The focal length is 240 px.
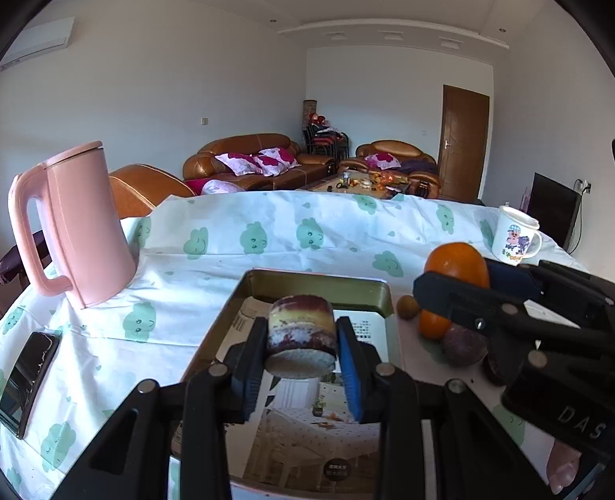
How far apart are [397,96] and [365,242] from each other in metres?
4.412

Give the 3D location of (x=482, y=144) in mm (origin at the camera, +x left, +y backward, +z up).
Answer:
(-3141, -3220, 1933)

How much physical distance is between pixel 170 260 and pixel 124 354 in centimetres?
17.8

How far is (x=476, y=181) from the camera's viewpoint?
356.2cm

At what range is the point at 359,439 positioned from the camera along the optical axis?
13.5 cm

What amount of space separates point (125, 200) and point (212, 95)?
2.177m

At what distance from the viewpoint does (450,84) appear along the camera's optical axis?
299.0 centimetres

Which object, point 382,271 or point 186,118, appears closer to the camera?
point 382,271

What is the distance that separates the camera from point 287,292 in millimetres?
265

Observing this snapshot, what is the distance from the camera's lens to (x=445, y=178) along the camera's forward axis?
3811mm

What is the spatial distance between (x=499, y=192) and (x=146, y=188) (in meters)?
4.408

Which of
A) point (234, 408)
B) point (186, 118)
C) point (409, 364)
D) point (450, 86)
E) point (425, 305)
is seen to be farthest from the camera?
point (450, 86)

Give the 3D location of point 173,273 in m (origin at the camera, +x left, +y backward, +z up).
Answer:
(0.185, -0.299, -0.031)

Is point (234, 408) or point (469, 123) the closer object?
point (234, 408)

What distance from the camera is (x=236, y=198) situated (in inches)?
16.63

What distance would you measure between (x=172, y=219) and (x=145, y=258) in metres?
0.087

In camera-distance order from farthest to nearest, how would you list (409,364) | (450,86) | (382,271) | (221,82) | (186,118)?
1. (450,86)
2. (221,82)
3. (186,118)
4. (382,271)
5. (409,364)

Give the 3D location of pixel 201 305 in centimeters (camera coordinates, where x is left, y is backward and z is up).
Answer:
(12.3, -25.8, -6.3)

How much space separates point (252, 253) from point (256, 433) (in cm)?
27.2

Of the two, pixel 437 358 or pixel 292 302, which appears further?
pixel 437 358

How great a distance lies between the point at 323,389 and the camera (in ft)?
0.575

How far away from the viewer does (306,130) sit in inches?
159.39

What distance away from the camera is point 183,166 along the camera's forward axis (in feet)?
7.792
